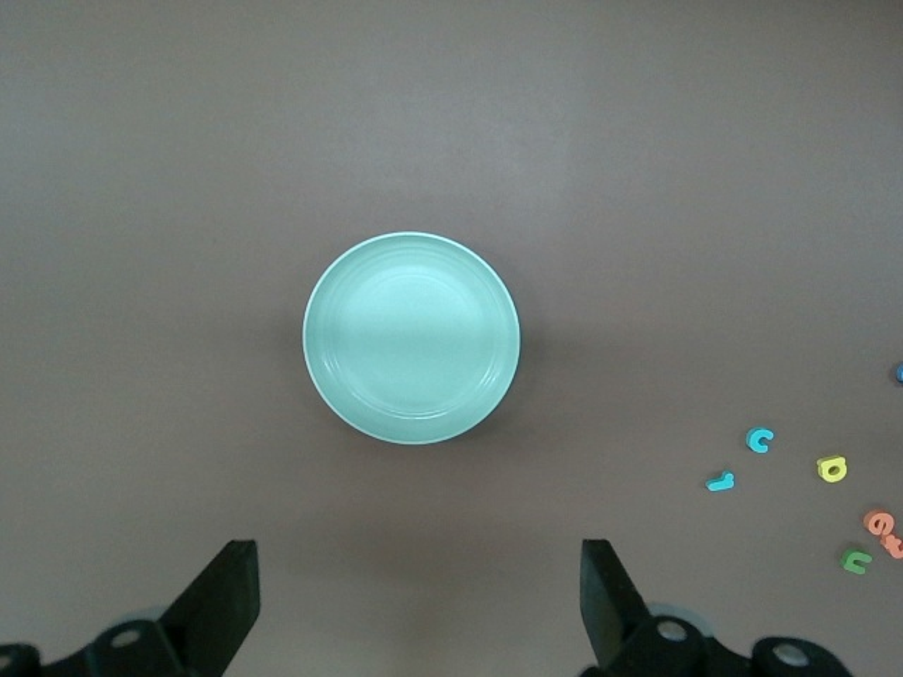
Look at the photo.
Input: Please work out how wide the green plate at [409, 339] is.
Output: 20 cm, roughly.
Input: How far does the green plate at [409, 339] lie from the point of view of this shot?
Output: Estimated at 52 cm.
